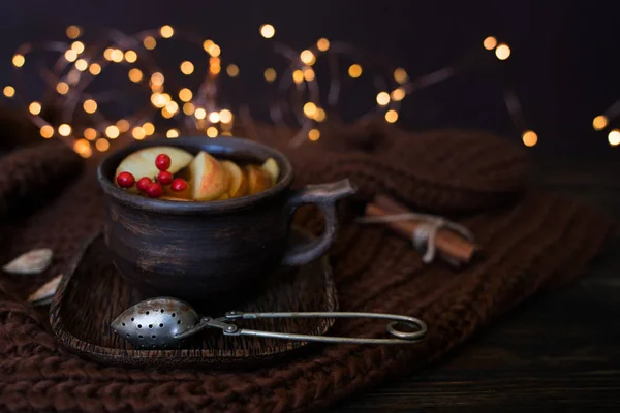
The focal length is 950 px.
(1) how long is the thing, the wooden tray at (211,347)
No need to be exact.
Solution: About 151 mm.
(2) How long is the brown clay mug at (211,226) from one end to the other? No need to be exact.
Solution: Best guess, 129 mm.
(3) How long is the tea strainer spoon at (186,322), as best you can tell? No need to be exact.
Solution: Roughly 154 mm at its longest.
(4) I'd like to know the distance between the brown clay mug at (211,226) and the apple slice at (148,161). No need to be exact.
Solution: It's about 72 mm.
